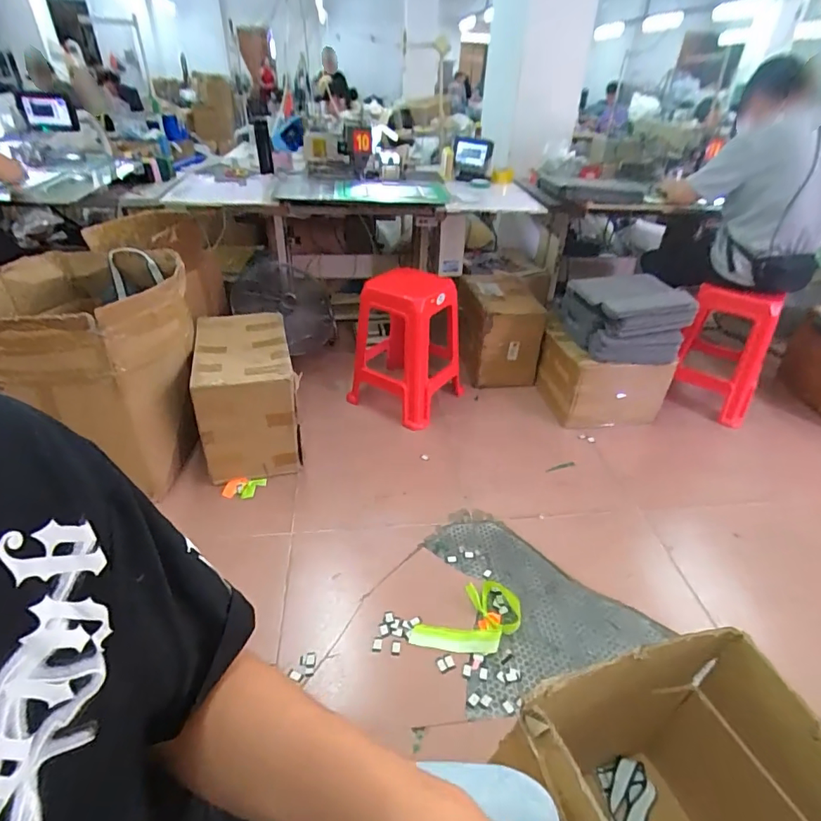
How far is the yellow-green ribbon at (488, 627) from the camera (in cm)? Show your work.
Edge pixels: (413, 645), (500, 583)
Actual size ~ 28.1 cm
Size in the image = sqrt((500 - 413)**2 + (645 - 583)**2) = 107 px
Focal length ~ 470 px
Distance = focal length * actual size / size in the image = 470 * 28.1 / 107 = 123.4 cm
